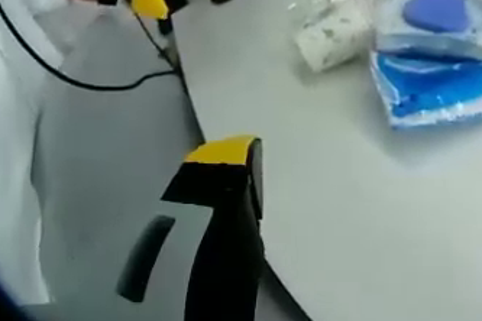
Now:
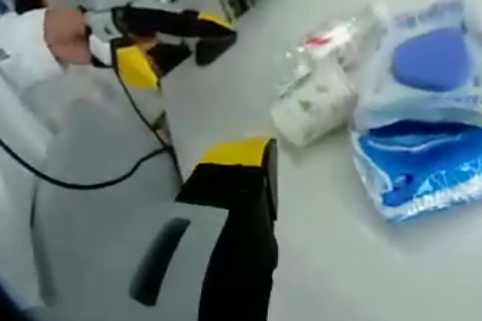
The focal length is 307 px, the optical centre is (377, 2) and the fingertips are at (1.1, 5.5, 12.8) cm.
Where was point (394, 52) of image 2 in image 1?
[405, 5]
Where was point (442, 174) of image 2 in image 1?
[439, 98]
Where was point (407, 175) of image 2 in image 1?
[411, 95]
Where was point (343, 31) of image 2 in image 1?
out of view
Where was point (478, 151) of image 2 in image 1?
[471, 81]
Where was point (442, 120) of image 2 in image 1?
[445, 50]
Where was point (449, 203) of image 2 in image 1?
[443, 121]
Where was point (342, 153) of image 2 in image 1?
[354, 79]
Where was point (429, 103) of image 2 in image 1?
[435, 37]
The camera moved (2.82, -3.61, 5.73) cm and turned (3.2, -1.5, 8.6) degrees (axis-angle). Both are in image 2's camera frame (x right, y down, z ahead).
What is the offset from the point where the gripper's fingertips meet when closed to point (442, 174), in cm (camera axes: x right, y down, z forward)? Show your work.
In image 1: (439, 98)
Lens distortion: too large to triangulate
Depth ≈ 18.9 cm
Right of the camera ≈ 4.6 cm
Down from the camera ≈ 12.2 cm
From the fingertips = (right, down, depth) - fingertips = (4.6, 12.2, 18.9) - (1.1, 5.5, 12.8) = (3.5, 6.7, 6.1) cm
Would closing now pinch that exact spot? no
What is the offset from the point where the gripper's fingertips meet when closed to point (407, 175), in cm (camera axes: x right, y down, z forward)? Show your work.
In image 1: (411, 95)
Lens distortion: too large to triangulate
Depth ≈ 19.3 cm
Right of the camera ≈ 2.2 cm
Down from the camera ≈ 12.4 cm
From the fingertips = (right, down, depth) - fingertips = (2.2, 12.4, 19.3) - (1.1, 5.5, 12.8) = (1.1, 6.9, 6.5) cm
Would closing now pinch that exact spot? no
